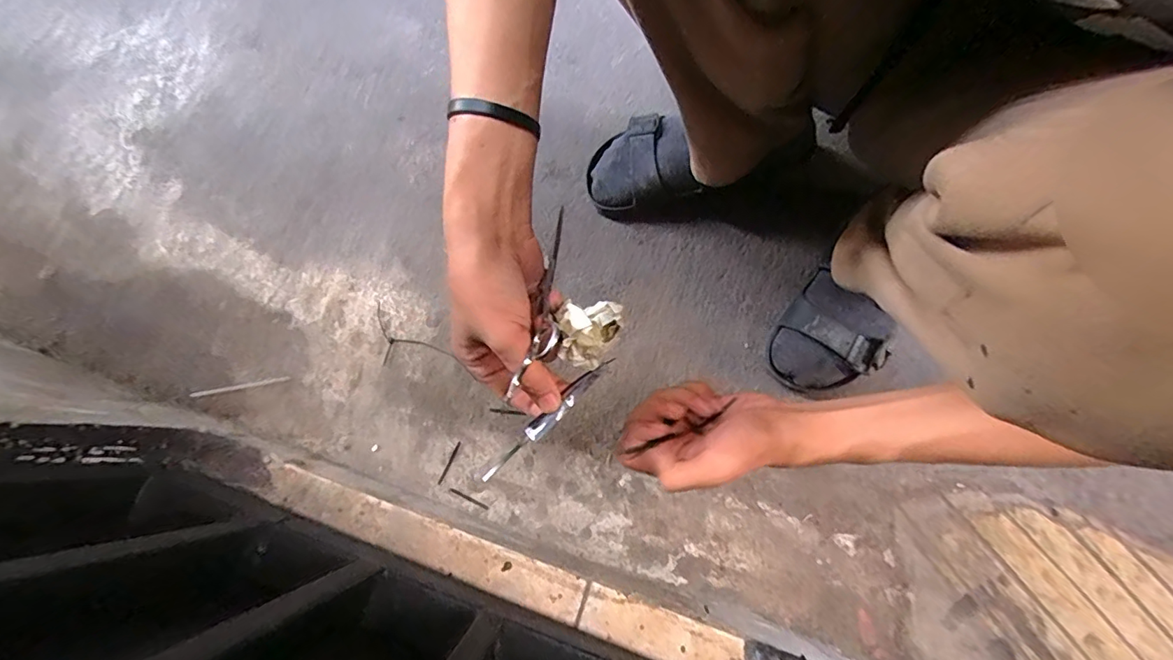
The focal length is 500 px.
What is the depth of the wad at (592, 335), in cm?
35.1
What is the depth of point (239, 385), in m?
0.55
